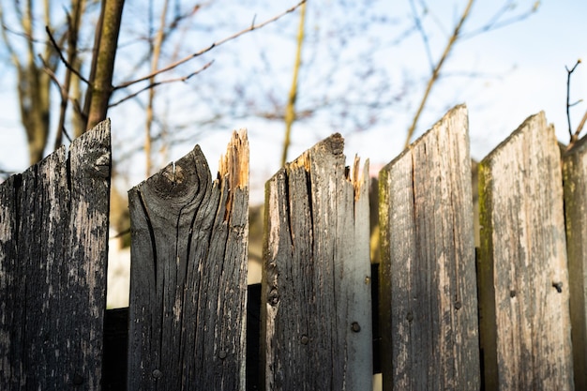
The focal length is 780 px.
distance from camera to the weathered fence plank seen at (189, 275)? (in meters)

about 0.675 m

Distance from the thin twig seen at (161, 82) to the spot at (277, 205)? (in meters)

about 0.259 m

In this image, which is closer: the spot at (277, 205) or the spot at (575, 276)?

the spot at (277, 205)

What's the depth to the thin twig seen at (161, 82)? (in meters)

about 0.883 m

what is distance of the spot at (454, 171) to the camera
(in meters)

about 0.782 m

What distance is there between the weathered fence plank seen at (189, 275) and the spot at (575, 276)? (in meters)

about 0.423 m

how far is the spot at (337, 184) from the spot at (454, 171) in real life
(in meters)

about 0.132 m

The spot at (337, 184): less than 0.4 m from camera?

no

